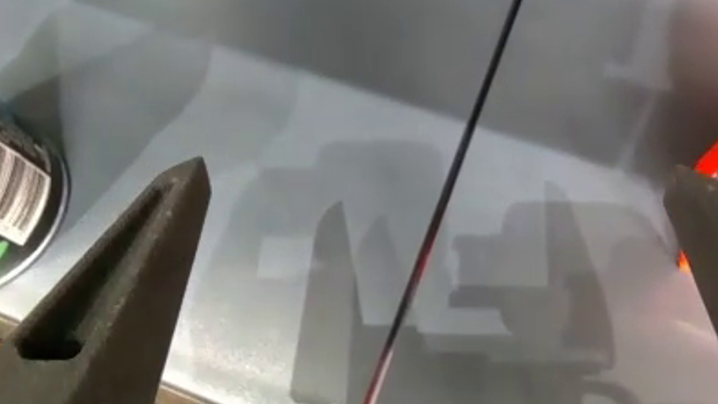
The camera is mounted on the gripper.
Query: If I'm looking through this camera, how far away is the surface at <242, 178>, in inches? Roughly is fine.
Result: 9
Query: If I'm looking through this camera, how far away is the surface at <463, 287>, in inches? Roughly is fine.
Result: 8
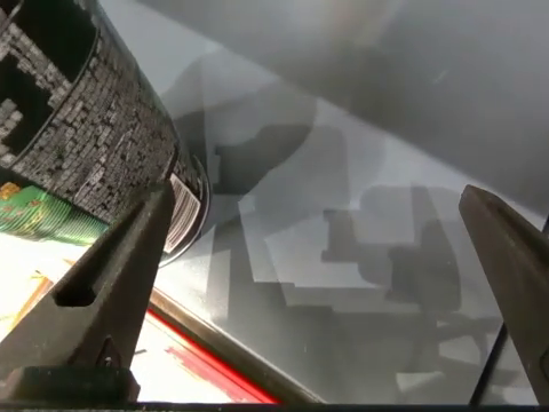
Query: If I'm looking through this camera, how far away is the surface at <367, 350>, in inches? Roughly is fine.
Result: 6
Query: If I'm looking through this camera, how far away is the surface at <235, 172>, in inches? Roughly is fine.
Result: 7
